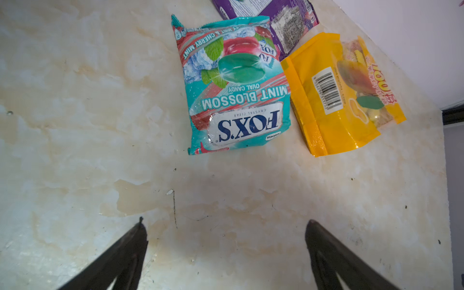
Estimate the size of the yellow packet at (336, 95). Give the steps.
Real size ≈ 12.9 cm
Edges: (308, 41), (363, 145)
Apparent size = √((363 - 308)² + (145 - 41)²) = 118 px
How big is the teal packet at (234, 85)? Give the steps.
Real size ≈ 14.8 cm
Edges: (226, 20), (242, 147)
Apparent size = √((242 - 226)² + (147 - 20)²) = 128 px
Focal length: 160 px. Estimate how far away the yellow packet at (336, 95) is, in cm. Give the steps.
Distance = focal length · real size / apparent size = 160 · 12.9 / 118 = 17.5 cm
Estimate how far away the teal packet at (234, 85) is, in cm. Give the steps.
Distance = focal length · real size / apparent size = 160 · 14.8 / 128 = 18.5 cm
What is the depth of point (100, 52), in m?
0.167
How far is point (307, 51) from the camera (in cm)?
20.0
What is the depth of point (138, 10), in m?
0.191
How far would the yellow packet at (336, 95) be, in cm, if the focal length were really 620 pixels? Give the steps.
Distance = focal length · real size / apparent size = 620 · 12.9 / 118 = 67.8 cm
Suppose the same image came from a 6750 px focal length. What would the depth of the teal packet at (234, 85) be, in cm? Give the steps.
Distance = focal length · real size / apparent size = 6750 · 14.8 / 128 = 780.5 cm
